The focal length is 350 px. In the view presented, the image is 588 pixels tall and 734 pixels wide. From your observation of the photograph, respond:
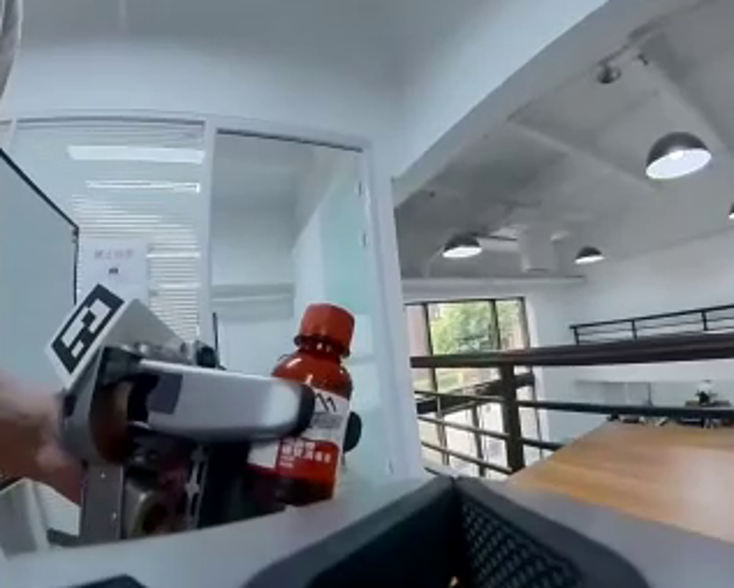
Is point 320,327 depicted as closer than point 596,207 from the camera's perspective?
Yes

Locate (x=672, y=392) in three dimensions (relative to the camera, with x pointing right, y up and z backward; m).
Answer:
(5.301, -1.759, -4.487)

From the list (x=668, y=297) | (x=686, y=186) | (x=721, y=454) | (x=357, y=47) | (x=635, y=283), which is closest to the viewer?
(x=721, y=454)

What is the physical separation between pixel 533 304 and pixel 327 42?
7.065 metres

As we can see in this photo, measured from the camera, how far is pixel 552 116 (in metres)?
3.567

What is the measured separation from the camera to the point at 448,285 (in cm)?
596.6

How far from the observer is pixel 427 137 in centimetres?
195.6

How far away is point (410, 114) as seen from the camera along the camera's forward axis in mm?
2176

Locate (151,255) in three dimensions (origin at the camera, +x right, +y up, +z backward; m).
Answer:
(-1.080, 0.192, -1.709)

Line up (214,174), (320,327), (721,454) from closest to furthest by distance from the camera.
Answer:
(320,327)
(721,454)
(214,174)

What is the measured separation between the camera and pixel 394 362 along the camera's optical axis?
2.058m

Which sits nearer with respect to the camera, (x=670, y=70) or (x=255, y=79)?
(x=255, y=79)

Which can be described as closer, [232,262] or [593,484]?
[593,484]

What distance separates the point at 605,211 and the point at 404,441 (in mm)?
6070

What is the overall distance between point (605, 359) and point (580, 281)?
6689 millimetres

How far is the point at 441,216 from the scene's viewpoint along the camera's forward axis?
216.39 inches

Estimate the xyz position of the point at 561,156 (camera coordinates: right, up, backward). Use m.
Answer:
(2.612, 1.993, -4.190)

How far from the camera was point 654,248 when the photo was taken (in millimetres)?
4885

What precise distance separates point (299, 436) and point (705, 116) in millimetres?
5639

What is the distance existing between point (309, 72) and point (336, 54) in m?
0.296

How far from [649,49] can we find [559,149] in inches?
69.90

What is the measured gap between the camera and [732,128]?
2955 mm

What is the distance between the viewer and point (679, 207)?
4.338m
